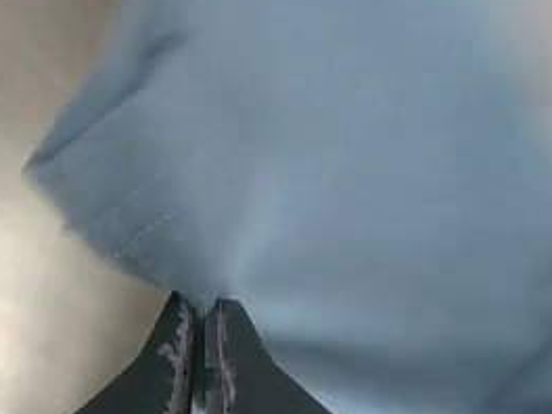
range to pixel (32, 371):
24.6 centimeters
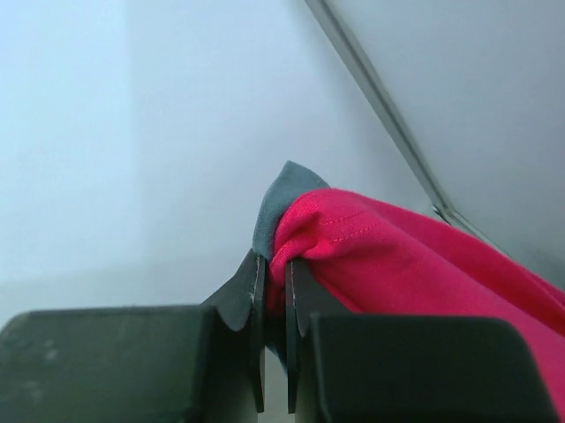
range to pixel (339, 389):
3.4 centimeters
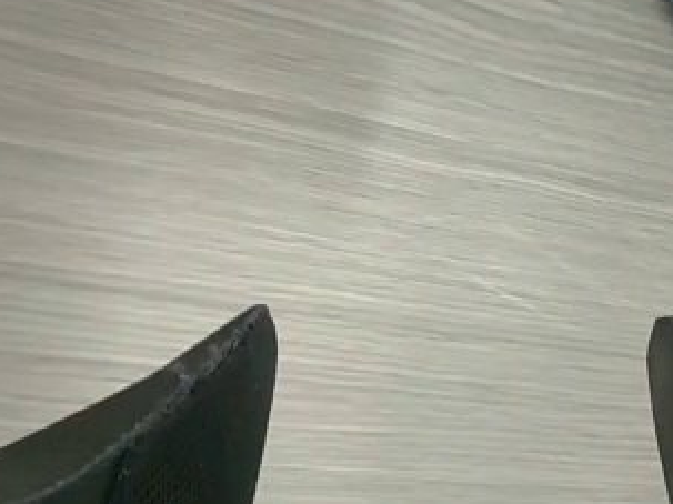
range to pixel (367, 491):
33.3 centimeters
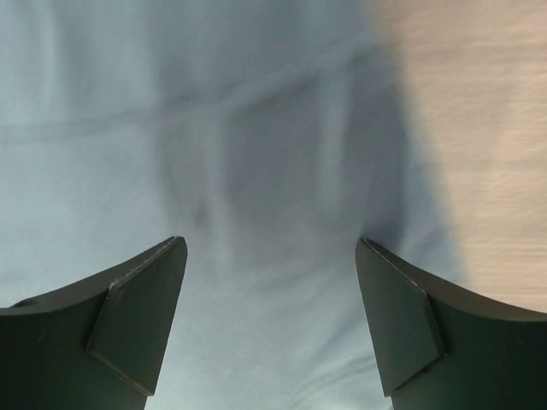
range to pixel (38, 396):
6.3 centimeters
